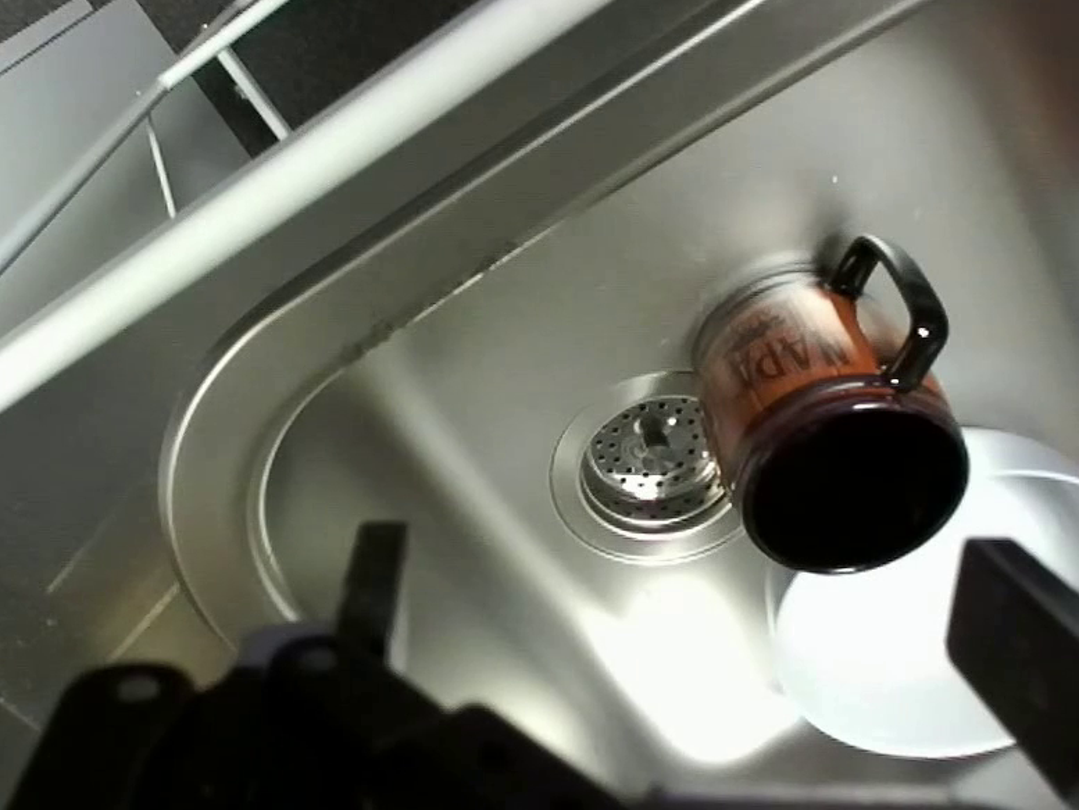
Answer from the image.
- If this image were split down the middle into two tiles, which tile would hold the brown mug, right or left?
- right
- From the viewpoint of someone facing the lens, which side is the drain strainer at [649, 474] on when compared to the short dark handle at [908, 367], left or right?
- right
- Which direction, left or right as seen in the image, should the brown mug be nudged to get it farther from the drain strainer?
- right
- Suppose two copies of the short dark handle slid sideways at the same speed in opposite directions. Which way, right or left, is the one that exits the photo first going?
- right
